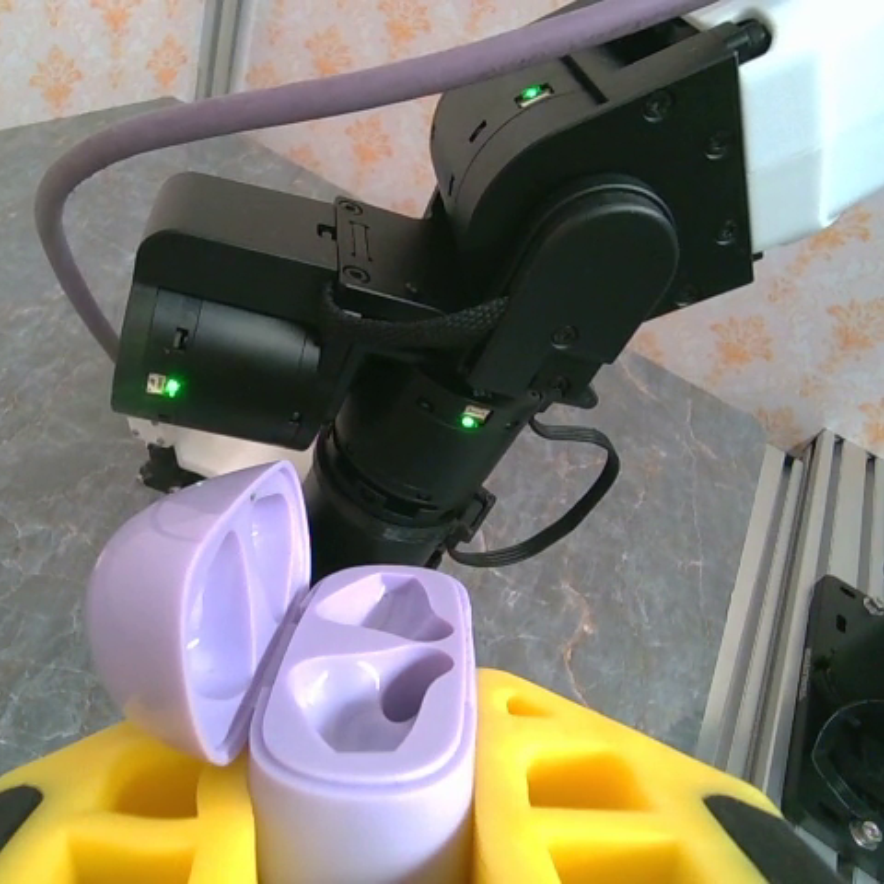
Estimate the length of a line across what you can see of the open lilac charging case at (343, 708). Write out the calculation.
Real size ≈ 4.1 cm
Edges: (162, 499), (457, 840)
Size in the image = √((457 − 162)² + (840 − 499)²) = 451 px
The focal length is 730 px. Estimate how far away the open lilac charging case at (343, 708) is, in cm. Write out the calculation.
Depth = focal length × real size / size in the image = 730 × 4.1 / 451 = 6.6 cm
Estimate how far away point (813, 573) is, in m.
0.511
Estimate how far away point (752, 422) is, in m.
0.634
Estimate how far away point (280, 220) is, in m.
0.193
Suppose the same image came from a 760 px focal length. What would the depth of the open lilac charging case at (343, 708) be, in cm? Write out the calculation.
Depth = focal length × real size / size in the image = 760 × 4.1 / 451 = 6.9 cm
